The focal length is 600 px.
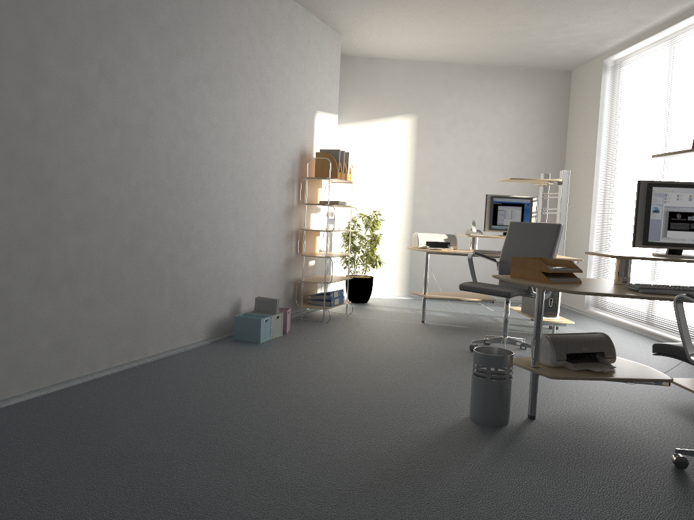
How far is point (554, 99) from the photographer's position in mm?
7657

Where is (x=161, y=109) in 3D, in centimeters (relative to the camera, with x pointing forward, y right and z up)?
(399, -123, 100)

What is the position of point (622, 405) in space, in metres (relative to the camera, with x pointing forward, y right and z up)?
(3.53, 1.62, -0.85)

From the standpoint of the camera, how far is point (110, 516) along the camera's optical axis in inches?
79.1

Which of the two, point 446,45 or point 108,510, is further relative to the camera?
point 446,45

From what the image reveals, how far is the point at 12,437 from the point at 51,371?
2.30 ft

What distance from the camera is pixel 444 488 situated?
2.33 meters

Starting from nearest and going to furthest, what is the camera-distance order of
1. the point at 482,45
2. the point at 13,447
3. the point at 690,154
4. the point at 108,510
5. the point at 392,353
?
the point at 108,510 → the point at 13,447 → the point at 690,154 → the point at 392,353 → the point at 482,45

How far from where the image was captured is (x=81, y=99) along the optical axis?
337cm

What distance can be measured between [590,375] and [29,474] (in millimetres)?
2585

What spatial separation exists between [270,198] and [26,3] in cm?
268

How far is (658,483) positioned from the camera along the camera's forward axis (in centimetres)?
247

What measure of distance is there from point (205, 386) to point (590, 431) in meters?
2.13

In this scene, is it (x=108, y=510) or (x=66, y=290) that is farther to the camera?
(x=66, y=290)

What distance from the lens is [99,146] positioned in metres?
3.51

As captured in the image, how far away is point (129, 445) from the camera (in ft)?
8.58

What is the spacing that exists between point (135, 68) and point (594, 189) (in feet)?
17.4

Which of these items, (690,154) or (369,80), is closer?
(690,154)

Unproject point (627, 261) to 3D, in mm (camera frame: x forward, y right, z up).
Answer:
(3227, 1508, -5)

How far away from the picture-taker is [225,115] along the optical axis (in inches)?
184

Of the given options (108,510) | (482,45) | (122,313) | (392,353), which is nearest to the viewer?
(108,510)

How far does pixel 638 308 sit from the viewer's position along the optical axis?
6081 millimetres

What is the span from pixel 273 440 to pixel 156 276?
69.8 inches
